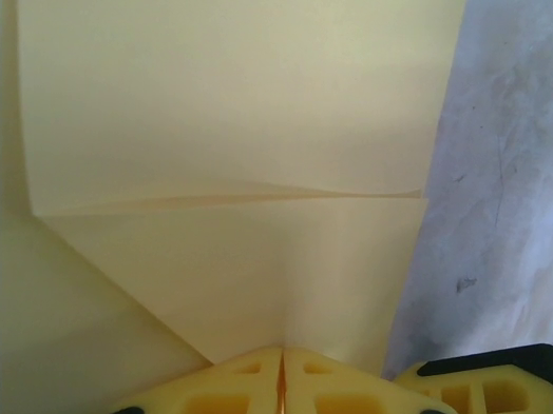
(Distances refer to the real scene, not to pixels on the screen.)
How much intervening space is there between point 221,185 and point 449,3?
0.249ft

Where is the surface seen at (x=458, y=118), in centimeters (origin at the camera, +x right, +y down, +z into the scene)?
(5.2, -2.5, 11.8)

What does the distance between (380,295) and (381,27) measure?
0.068m

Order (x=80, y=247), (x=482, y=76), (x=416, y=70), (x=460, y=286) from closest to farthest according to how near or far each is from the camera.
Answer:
(x=80, y=247) < (x=416, y=70) < (x=482, y=76) < (x=460, y=286)

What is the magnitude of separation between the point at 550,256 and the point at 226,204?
0.195 m

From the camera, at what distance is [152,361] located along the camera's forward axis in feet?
0.240

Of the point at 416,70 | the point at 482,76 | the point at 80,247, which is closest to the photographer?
the point at 80,247

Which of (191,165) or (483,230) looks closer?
(191,165)

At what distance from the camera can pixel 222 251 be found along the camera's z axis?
0.077 meters

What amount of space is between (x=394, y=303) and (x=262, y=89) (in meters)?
0.076

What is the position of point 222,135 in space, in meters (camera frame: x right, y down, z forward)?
(-0.009, -0.012, 0.072)

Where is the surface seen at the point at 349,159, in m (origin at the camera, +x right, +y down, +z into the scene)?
(0.017, -0.011, 0.094)

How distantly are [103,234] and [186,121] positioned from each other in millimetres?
22

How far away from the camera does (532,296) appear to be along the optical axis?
20.0 cm

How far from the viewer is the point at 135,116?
0.062 metres

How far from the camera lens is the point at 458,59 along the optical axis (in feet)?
0.365

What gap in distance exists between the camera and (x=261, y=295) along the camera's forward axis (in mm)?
85

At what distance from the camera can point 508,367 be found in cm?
10.1

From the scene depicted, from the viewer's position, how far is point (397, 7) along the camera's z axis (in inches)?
3.60

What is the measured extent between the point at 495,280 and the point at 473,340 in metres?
0.026

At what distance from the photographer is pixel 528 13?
12.9 cm

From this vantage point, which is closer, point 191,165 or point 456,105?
point 191,165

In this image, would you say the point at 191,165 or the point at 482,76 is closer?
the point at 191,165
